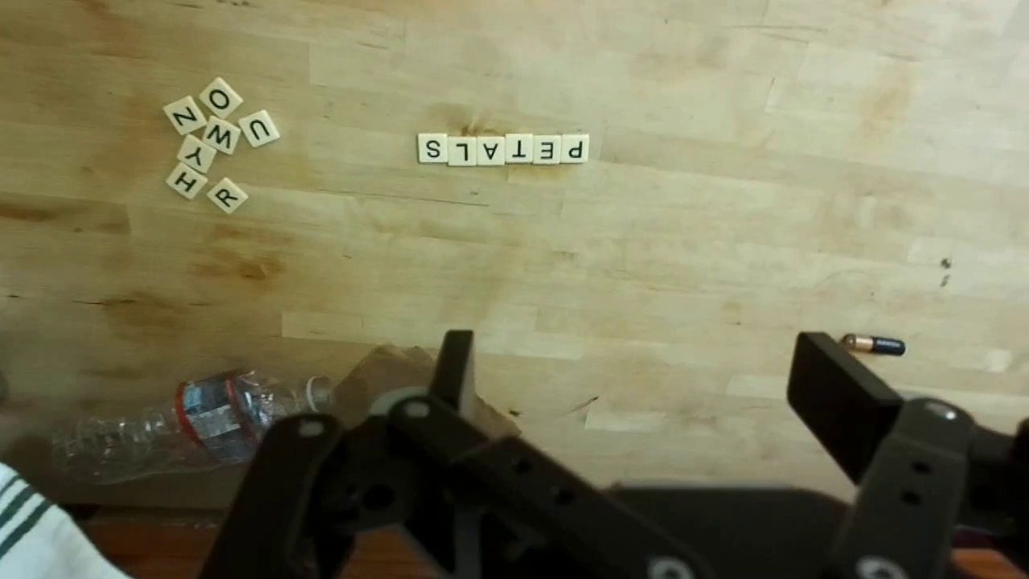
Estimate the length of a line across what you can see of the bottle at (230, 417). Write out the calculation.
Physical size ≈ 22.3 cm
Endpoints: (53, 457), (332, 395)
Apparent size = √((332 − 53)² + (457 − 395)²) = 286 px
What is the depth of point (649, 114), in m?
0.39
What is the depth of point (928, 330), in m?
0.50
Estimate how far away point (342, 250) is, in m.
0.42
